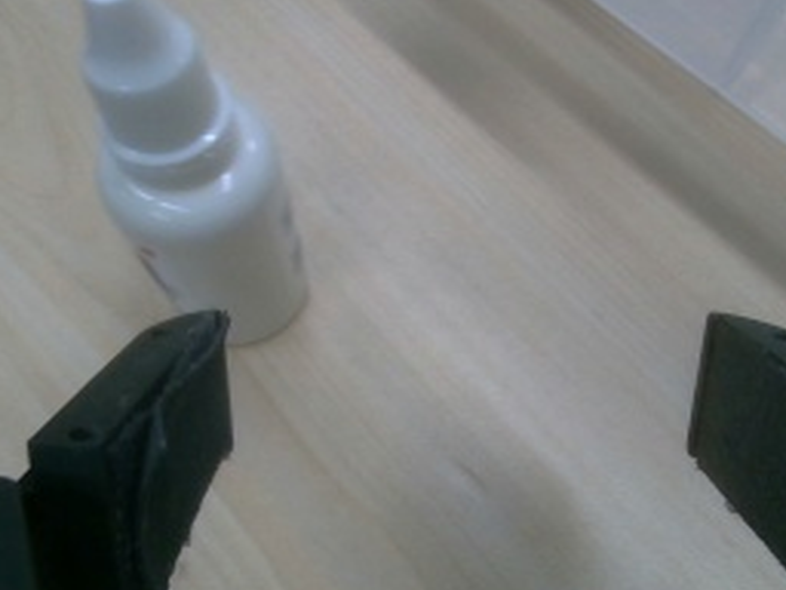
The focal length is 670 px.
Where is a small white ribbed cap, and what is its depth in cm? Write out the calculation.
Location: (148, 78)
Edge pixels: (88, 79), (190, 37)
Apparent size = sqrt((190 - 88)**2 + (79 - 37)**2) = 110 px
True size ~ 1.4 cm
Depth = focal length * true size / apparent size = 670 * 1.4 / 110 = 8.5 cm
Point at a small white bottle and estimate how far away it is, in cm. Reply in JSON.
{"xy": [194, 188], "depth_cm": 10.3}
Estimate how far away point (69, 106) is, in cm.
17.5
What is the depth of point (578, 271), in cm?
16.0
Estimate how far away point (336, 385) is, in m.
0.15
